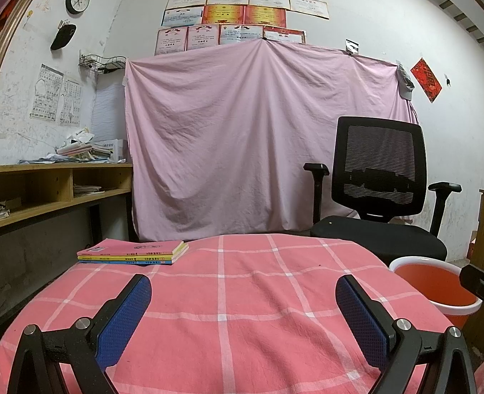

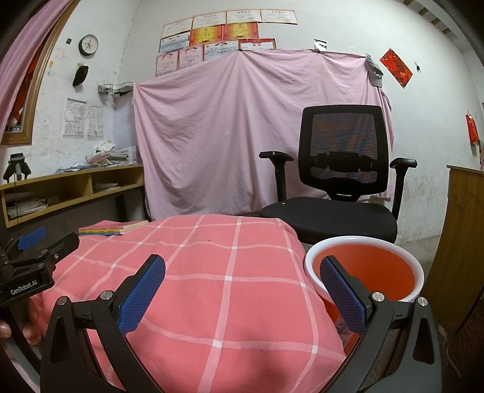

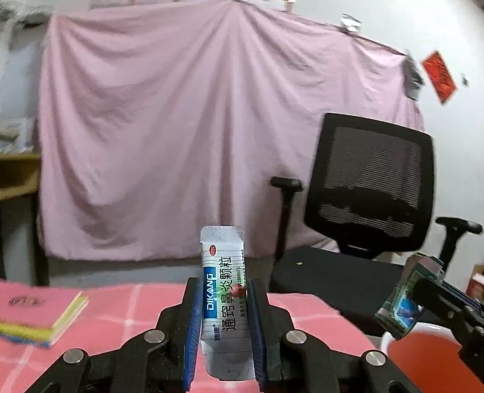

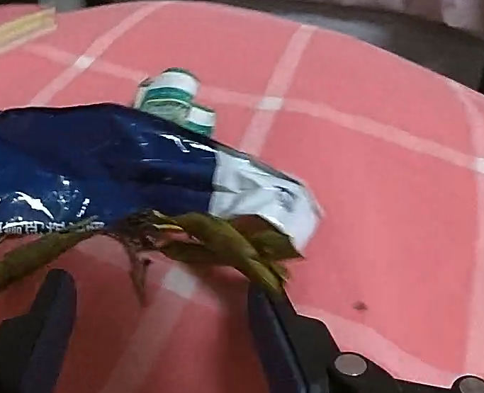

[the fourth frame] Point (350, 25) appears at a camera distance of 0.92 m.
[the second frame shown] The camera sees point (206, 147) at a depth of 1.17 m.
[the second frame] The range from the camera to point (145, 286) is 0.08 m.
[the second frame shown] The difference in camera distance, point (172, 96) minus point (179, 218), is 0.59 m.
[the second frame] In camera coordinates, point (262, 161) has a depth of 1.12 m.
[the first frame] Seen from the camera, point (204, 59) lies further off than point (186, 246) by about 0.64 m.
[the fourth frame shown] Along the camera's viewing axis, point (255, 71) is 0.22 m out.
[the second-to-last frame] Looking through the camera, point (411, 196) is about 0.79 m away.
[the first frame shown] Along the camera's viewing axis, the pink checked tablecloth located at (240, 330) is 0.20 m out.
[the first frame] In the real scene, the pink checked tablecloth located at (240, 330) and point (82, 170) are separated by 1.06 m, point to point.
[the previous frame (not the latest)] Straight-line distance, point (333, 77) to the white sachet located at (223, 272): 1.28 m.
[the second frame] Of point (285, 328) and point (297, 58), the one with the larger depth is point (297, 58).
